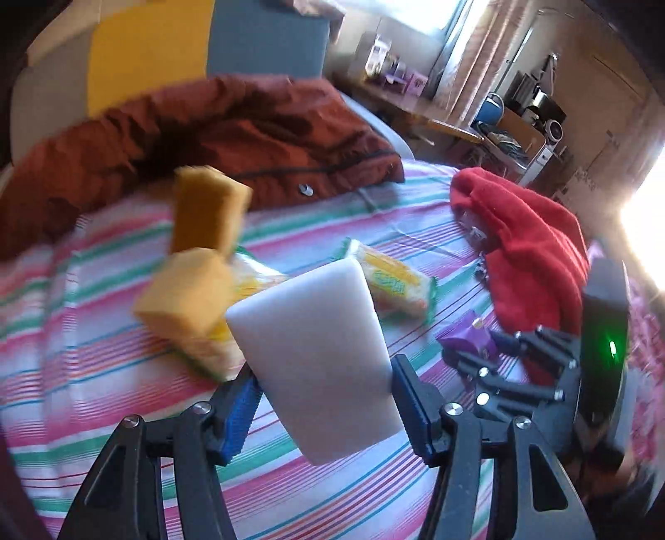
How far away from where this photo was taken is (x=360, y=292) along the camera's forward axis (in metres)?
0.09

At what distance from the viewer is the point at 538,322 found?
0.23 meters

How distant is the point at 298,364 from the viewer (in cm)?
9.6

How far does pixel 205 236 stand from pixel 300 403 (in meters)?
0.14

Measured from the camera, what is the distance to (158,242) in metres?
0.20

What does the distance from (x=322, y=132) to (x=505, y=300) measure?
309 millimetres

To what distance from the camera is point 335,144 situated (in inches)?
11.29

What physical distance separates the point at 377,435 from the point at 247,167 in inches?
10.28

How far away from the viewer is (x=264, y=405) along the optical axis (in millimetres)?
162

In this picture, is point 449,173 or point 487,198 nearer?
point 487,198

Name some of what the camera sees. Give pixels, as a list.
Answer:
- striped bedsheet (104,398)

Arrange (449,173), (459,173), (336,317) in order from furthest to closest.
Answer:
(449,173)
(459,173)
(336,317)

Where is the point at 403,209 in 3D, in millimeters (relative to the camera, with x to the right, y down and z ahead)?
(104, -108, 328)

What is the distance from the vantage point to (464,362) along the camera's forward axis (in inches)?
6.78

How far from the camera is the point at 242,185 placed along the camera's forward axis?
0.18m

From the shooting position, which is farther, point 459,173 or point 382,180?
point 459,173

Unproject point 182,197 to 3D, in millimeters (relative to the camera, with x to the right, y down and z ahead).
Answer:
(-114, -72, 170)

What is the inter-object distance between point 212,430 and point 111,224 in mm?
265
